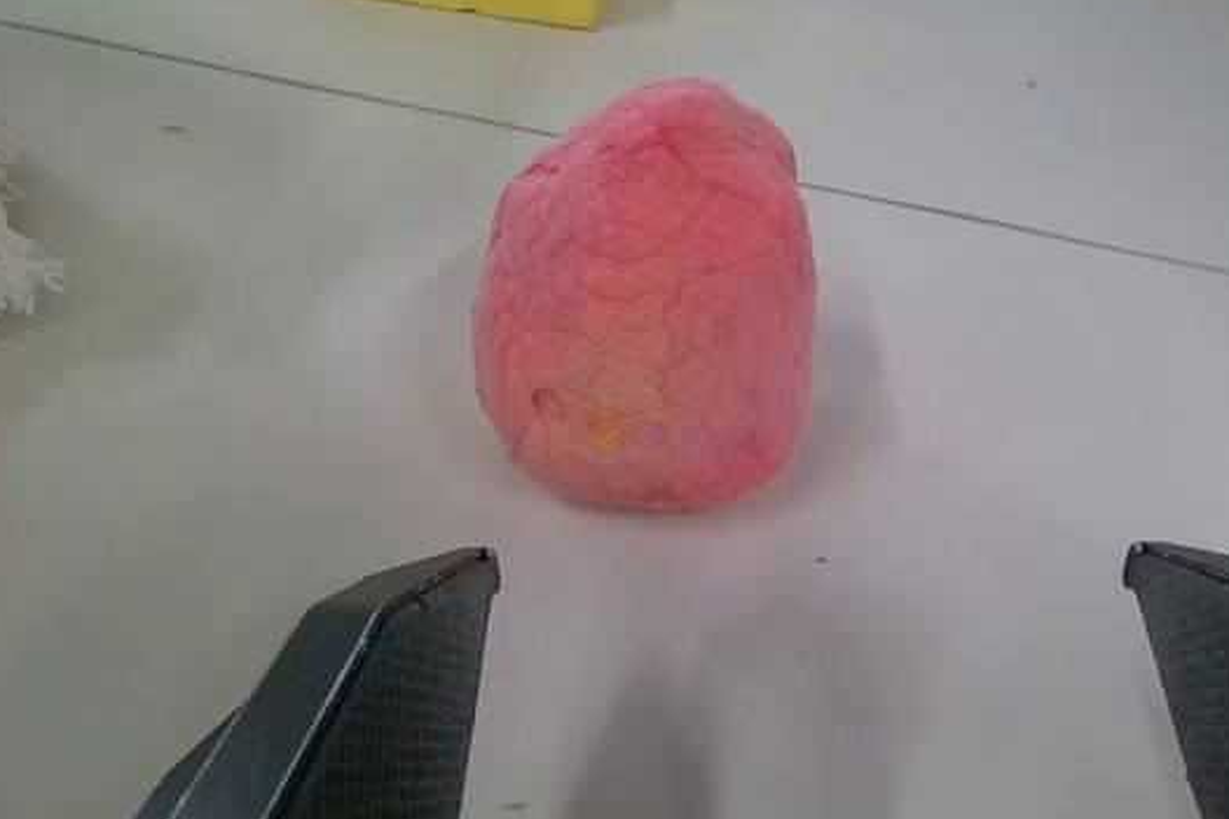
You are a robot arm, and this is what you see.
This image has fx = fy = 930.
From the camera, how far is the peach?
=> roughly 13.8 cm
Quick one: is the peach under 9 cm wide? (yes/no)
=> yes
